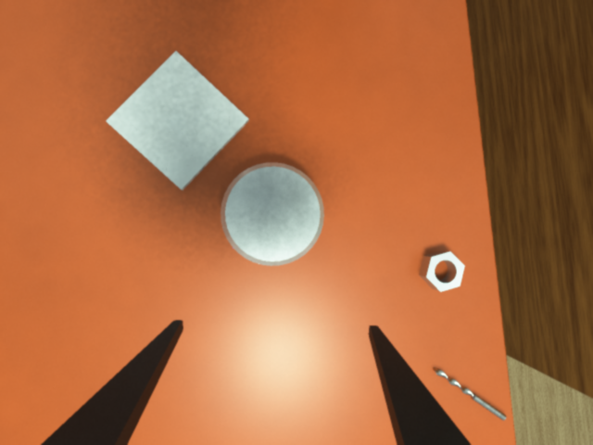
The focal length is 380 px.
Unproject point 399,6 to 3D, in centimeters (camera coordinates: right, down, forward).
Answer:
(9.7, -20.3, 35.9)

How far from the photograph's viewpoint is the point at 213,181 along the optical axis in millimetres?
339

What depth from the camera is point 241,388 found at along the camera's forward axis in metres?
0.338

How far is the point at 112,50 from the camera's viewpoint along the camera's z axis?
33.3 centimetres

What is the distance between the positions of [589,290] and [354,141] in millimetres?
536

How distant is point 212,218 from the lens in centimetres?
33.9

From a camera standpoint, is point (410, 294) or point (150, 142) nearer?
point (150, 142)

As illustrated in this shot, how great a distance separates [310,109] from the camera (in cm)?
34.9

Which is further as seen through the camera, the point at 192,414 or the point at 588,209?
the point at 588,209

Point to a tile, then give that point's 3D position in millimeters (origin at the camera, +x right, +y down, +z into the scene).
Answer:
(178,120), at (-103, -88, 331)

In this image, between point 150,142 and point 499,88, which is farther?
point 499,88

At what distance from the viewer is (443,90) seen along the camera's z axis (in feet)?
1.187

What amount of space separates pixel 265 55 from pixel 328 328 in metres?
0.255

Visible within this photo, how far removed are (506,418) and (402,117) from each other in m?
0.301

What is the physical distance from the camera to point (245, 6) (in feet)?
1.133

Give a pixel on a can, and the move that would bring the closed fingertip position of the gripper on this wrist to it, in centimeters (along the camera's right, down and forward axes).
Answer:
[271, 214], offset (-1.0, -5.5, 13.1)

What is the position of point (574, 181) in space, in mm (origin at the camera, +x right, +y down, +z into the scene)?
(458, -68, 629)

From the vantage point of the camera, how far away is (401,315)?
35.3 centimetres

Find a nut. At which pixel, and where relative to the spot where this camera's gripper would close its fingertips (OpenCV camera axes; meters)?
[451, 273], offset (0.152, -0.002, 0.173)

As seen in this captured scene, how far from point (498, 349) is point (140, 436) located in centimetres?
33.5
